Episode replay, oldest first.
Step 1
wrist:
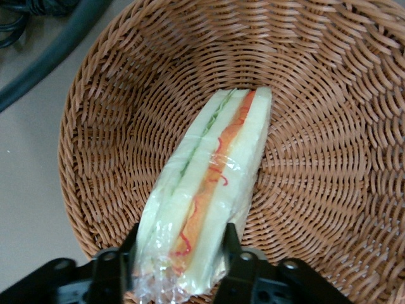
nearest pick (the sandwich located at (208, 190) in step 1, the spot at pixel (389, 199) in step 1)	sandwich located at (208, 190) in step 1
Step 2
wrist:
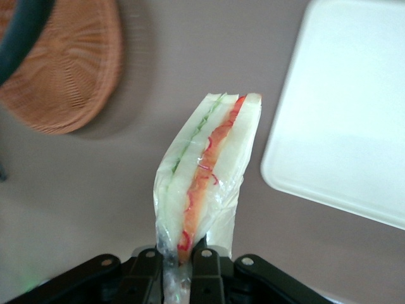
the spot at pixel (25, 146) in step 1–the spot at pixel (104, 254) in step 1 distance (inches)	9
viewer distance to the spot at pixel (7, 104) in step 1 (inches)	11
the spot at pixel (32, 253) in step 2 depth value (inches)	23
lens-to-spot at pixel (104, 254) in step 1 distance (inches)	5
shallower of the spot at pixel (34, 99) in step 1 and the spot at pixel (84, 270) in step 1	spot at pixel (84, 270) in step 1
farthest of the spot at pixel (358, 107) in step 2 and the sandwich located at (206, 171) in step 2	spot at pixel (358, 107) in step 2
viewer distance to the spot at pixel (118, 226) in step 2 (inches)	19
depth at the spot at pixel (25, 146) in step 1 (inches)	11
